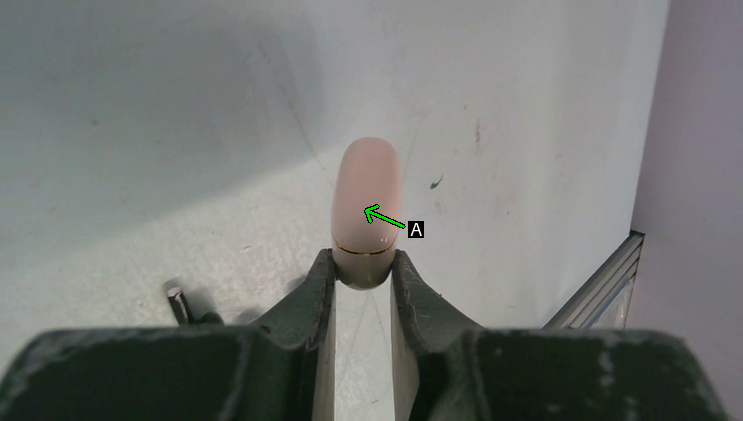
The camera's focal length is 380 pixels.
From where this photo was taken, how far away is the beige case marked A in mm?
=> 115 millimeters.
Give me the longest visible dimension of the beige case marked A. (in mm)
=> 54 millimeters.
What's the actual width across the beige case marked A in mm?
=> 22 millimeters.
